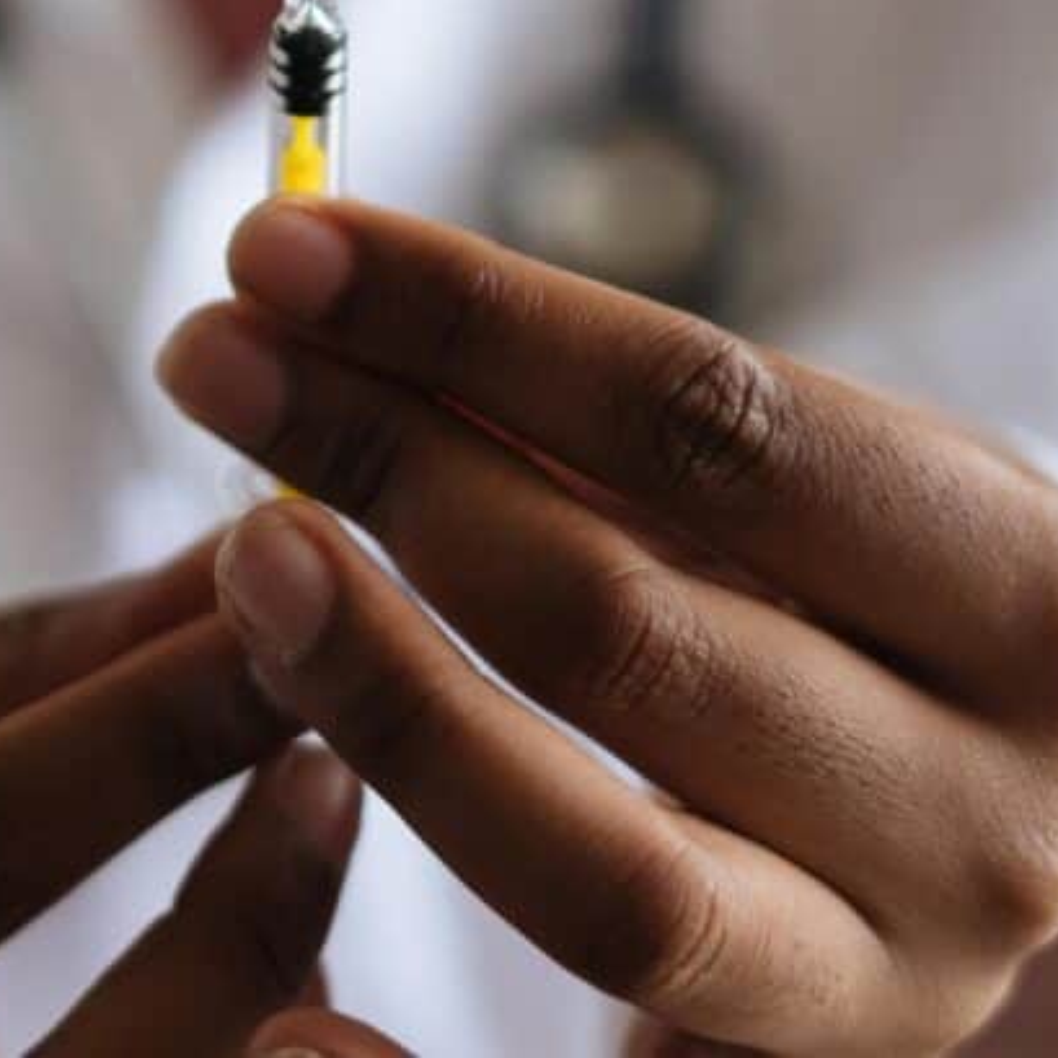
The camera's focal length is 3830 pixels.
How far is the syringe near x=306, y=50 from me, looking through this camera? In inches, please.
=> 16.2 in
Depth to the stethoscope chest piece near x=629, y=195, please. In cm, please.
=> 65.1 cm
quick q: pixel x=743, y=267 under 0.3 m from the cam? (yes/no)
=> no
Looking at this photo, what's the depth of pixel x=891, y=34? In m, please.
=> 0.682 m
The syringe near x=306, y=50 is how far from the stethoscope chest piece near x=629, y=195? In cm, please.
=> 24.5 cm
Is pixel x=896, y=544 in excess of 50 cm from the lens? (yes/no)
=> no
